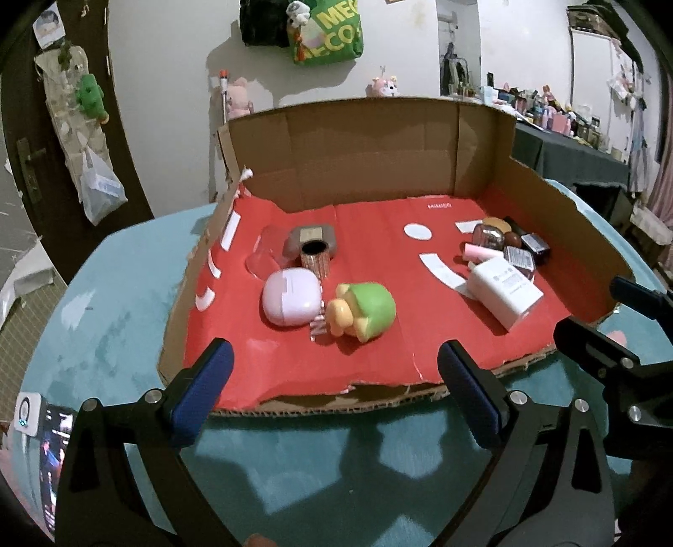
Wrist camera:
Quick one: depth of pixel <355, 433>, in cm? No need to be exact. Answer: Approx. 14 centimetres
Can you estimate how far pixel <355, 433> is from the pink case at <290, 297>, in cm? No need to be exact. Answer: Approx. 11 centimetres
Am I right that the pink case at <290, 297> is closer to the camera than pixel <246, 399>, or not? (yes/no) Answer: No
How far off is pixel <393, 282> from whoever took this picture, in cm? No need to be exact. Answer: Approx. 22 centimetres
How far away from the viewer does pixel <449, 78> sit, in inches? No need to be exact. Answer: Approx. 42 inches
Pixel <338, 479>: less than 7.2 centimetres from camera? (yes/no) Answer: No
